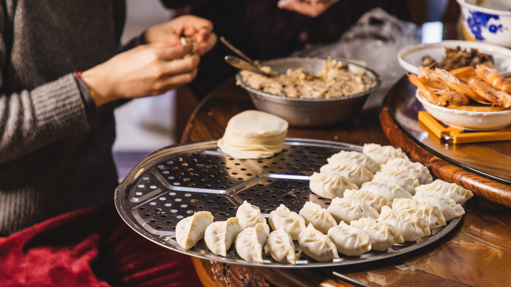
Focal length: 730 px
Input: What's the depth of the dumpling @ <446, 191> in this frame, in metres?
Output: 0.868 m.
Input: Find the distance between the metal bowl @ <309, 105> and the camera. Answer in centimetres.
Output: 105.8 cm.
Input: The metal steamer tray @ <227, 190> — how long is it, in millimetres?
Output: 438 mm.
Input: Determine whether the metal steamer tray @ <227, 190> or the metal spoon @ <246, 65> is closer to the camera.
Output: The metal steamer tray.
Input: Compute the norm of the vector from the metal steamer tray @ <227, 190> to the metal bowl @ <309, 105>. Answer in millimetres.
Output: 211 mm.
